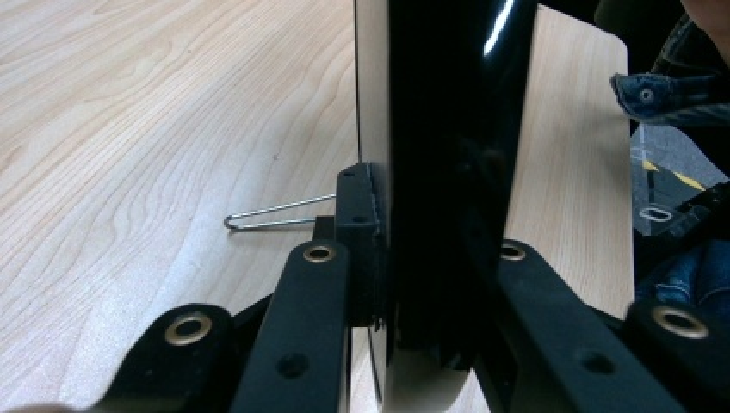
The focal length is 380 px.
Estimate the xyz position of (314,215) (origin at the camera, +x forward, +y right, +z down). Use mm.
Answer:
(215, -29, 5)

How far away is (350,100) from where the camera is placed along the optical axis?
273 millimetres

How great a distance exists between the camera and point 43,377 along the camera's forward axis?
0.150 meters

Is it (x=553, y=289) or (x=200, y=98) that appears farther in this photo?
(x=200, y=98)

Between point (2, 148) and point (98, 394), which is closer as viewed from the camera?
point (98, 394)

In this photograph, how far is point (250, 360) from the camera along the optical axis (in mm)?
54

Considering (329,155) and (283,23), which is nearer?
(329,155)

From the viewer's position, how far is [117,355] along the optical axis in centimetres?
15.9

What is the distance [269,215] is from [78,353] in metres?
0.103

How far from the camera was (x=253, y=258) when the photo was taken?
194 millimetres

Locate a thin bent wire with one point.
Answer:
(274, 212)

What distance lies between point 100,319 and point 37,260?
44 mm

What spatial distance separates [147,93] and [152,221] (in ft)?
0.321

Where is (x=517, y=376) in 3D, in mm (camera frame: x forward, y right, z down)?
(61, 25, 28)

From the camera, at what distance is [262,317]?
75mm

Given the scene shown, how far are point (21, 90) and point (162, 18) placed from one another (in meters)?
0.109

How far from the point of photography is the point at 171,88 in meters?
0.247

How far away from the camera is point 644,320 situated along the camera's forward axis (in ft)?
0.203
